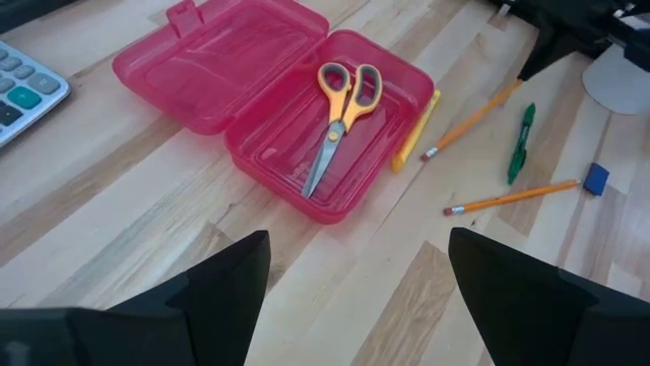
Sideways direction for the red case near (221,69) to reach alignment with the gripper, in image terms: right.
compared to the yellow-handled scissors near (362,106), the red case near (221,69) is more to the left in this shot.
From the grey calculator near (35,89), the jaws are off to the right as seen in the photo.
